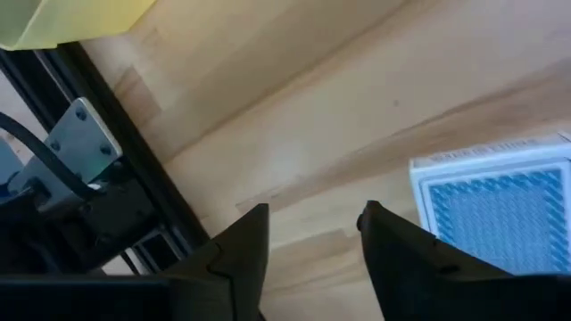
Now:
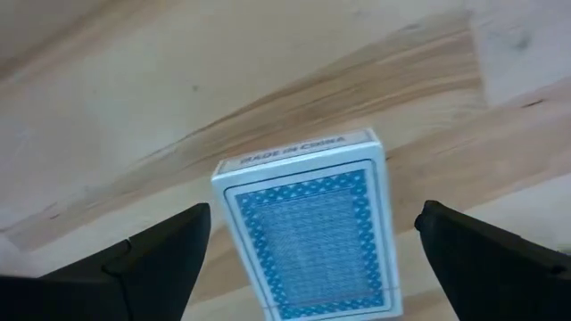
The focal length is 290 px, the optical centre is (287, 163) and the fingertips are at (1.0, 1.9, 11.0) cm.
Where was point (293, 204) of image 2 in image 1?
[482, 196]
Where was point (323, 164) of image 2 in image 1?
[516, 163]
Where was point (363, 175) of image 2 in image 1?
[559, 174]
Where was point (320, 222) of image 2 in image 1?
[508, 213]
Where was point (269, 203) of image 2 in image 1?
[459, 193]
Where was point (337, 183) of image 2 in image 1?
[530, 179]
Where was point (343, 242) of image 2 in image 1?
[529, 234]
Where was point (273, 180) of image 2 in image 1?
[465, 175]
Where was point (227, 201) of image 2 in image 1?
[421, 189]
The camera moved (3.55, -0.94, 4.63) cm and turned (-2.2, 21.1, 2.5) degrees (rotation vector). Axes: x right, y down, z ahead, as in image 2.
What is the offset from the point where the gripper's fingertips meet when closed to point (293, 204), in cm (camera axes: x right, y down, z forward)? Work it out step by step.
Same point in image 1: (482, 196)
Lens distortion: small
Corrected for the turn = (482, 196) rotated by (2.2, -21.1, -2.5) degrees = (353, 175)
Shift in x = 353 - 293 = 60 px
Pixels from centre = 353 - 287 = 66 px
Depth = (focal length * move right - pixels from centre * move ahead) / shift = (290 * 3.55 - 66 * 4.63) / 60 = (1029.5 - 305.58) / 60 = 723.92 / 60 = 12.1 cm
Right of the camera = (x - centre x) * depth / focal length = (293 - 287) * 12.1 / 290 = 0.3 cm
Down from the camera = (y - centre y) * depth / focal length = (204 - 163) * 12.1 / 290 = 1.7 cm
From the fingertips = (right, down, depth) - fingertips = (0.3, 1.7, 12.1) - (1.0, 1.9, 11.0) = (-0.7, -0.2, 1.1) cm
Is that point where the fingertips would close? maybe
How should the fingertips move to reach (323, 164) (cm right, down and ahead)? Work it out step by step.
Same point in image 1: (516, 163)
Lens distortion: small
Corrected for the turn = (516, 163) rotated by (2.2, -21.1, -2.5) degrees = (377, 147)
Shift in x = 377 - 323 = 54 px
Pixels from centre = 377 - 287 = 90 px
Depth = (focal length * move right - pixels from centre * move ahead) / shift = (290 * 3.55 - 90 * 4.63) / 54 = (1029.5 - 416.7) / 54 = 612.8 / 54 = 11.3 cm
Right of the camera = (x - centre x) * depth / focal length = (323 - 287) * 11.3 / 290 = 1.4 cm
Down from the camera = (y - centre y) * depth / focal length = (164 - 163) * 11.3 / 290 = 0.0 cm
From the fingertips = (right, down, depth) - fingertips = (1.4, 0.0, 11.3) - (1.0, 1.9, 11.0) = (0.4, -1.9, 0.3) cm
Is that point where the fingertips would close? maybe
